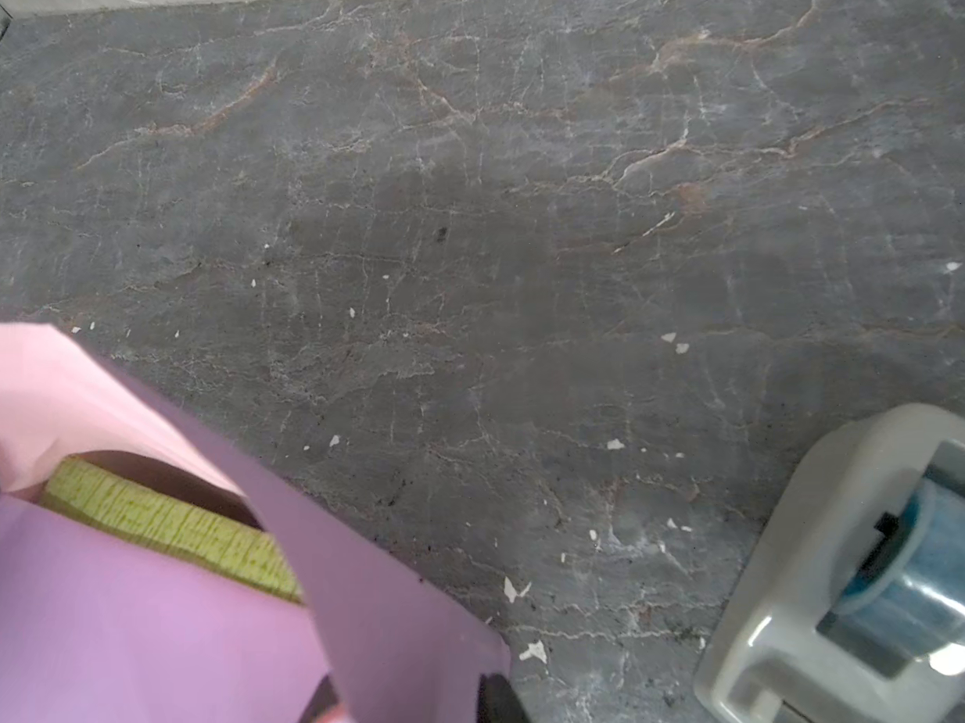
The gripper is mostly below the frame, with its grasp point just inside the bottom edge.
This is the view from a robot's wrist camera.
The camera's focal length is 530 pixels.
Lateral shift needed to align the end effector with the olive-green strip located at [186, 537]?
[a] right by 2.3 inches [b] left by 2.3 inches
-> [b]
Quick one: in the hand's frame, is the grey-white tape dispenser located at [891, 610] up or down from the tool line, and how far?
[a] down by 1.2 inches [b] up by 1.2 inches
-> [a]
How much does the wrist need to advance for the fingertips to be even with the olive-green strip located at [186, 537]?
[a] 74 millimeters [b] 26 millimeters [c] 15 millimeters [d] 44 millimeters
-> [d]
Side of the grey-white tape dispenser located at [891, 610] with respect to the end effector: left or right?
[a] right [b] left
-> [a]
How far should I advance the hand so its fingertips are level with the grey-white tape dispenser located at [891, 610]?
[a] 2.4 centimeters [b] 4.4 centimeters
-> [b]
